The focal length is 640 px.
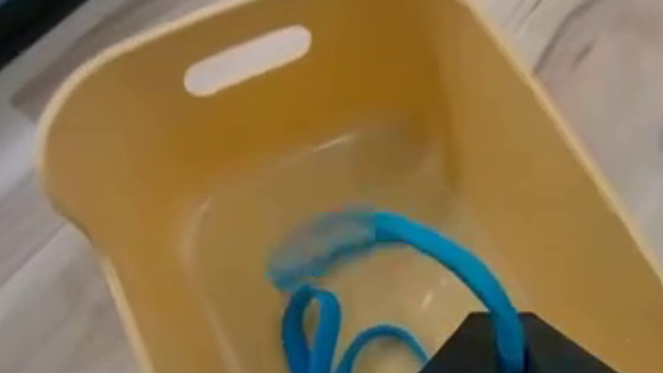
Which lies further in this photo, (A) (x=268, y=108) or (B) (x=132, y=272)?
(A) (x=268, y=108)

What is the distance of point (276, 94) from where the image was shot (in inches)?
7.16

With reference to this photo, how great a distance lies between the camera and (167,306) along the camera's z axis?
170 millimetres

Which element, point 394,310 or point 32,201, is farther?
point 32,201

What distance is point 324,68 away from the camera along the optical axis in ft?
0.589

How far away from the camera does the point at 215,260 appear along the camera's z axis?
18.8 cm

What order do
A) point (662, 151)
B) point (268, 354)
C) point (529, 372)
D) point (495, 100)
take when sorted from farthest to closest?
point (662, 151)
point (268, 354)
point (495, 100)
point (529, 372)

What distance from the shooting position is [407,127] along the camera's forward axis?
19.7 centimetres

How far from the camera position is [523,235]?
0.166 meters

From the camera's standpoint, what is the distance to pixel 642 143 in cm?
20.2

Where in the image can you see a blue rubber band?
(384, 330)

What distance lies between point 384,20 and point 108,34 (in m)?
0.104

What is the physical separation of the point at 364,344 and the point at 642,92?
0.128 meters

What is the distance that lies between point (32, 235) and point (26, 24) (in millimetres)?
68

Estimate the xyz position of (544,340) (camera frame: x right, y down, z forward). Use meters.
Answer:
(0.031, 0.022, 0.088)

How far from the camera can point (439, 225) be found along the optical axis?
7.48 inches

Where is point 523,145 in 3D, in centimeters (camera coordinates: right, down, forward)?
(4.7, -1.0, 15.3)

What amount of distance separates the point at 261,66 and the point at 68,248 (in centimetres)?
7.8
